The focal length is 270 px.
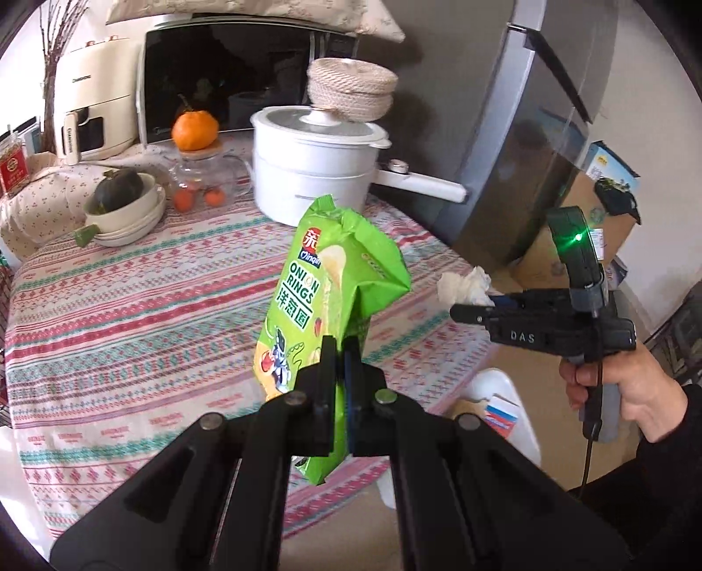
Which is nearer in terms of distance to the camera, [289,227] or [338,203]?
[338,203]

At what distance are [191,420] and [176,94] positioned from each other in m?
0.523

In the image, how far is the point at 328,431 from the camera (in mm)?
72

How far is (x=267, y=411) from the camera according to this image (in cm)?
7.2

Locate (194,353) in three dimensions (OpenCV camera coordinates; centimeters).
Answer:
(-16.8, 8.8, 27.2)

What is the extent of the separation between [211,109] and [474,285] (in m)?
0.540

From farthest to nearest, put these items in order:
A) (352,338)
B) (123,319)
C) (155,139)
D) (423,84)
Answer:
1. (423,84)
2. (155,139)
3. (123,319)
4. (352,338)

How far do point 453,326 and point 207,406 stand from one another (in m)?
0.343

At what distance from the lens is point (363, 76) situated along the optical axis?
361 mm

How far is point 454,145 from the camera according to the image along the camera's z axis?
513 millimetres

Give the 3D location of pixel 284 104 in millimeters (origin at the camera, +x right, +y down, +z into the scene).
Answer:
(-118, -374, 493)

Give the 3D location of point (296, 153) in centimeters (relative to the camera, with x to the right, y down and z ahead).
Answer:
(-6.1, -17.5, 35.4)

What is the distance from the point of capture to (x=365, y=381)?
3.57 inches

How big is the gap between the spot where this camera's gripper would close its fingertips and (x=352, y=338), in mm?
14

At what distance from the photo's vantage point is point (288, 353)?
0.161 m

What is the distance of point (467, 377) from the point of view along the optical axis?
315 millimetres

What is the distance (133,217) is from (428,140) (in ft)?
2.099

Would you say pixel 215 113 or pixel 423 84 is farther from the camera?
pixel 423 84

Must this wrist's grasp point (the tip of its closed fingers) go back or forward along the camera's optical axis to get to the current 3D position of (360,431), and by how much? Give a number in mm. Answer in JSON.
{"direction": "back", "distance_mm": 59}

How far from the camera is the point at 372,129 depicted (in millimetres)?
425

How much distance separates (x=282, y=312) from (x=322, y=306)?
0.135 feet

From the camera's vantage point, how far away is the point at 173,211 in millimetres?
436

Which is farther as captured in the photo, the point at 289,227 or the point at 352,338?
the point at 289,227

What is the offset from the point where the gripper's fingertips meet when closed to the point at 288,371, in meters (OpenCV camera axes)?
(-0.032, 0.024, 0.029)

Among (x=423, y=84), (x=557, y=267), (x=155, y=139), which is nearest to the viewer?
(x=155, y=139)

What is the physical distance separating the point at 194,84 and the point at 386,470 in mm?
656

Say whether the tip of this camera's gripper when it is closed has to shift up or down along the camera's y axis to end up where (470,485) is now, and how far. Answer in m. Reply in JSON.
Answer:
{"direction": "down", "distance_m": 0.017}
